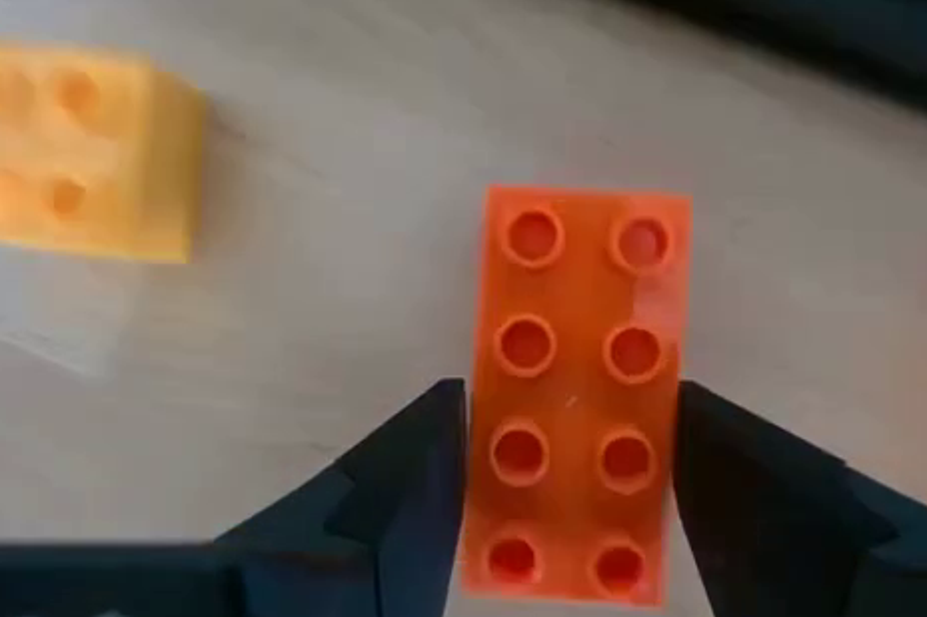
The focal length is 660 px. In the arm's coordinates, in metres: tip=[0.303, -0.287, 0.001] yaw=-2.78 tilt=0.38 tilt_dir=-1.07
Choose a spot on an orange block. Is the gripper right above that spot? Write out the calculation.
Orange block: at (584, 296)
Where the gripper would land: (566, 414)
Gap right in the image ~ 0.002 m
Gap up in the image ~ 0.020 m
Image right, in the arm's axes = (cos(yaw), sin(yaw)) = (cos(-2.78), sin(-2.78)) = (-0.935, -0.354)
Image up, in the arm's axes = (-sin(yaw), cos(yaw)) = (0.354, -0.935)
Move = gap right * image right + gap up * image up = 0.002 * (-0.935, -0.354) + 0.020 * (0.354, -0.935) = (0.005, -0.019) m
Goal = tip + move = (0.303, -0.287) + (0.005, -0.019) = (0.308, -0.306) m
Length of the move = sqrt(0.005**2 + (-0.019)**2) = 0.01965 m
Lined up (within 0.02 m)? 0.01965 < 0.02, so yes
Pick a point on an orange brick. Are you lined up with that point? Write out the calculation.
Orange brick: at (68, 164)
Where the gripper would land: (566, 414)
Gap right in the image ~ -0.082 m
Gap up in the image ~ 0.042 m
Image right, in the arm's axes = (cos(yaw), sin(yaw)) = (cos(-2.78), sin(-2.78)) = (-0.935, -0.354)
Image up, in the arm's axes = (-sin(yaw), cos(yaw)) = (0.354, -0.935)
Move = gap right * image right + gap up * image up = -0.082 * (-0.935, -0.354) + 0.042 * (0.354, -0.935) = (0.092, -0.010) m
Goal = tip + move = (0.303, -0.287) + (0.092, -0.010) = (0.395, -0.297) m
Length of the move = sqrt(0.092**2 + (-0.010)**2) = 0.093 m
Lined up (within 0.02 m)? 0.093 >= 0.02, so no
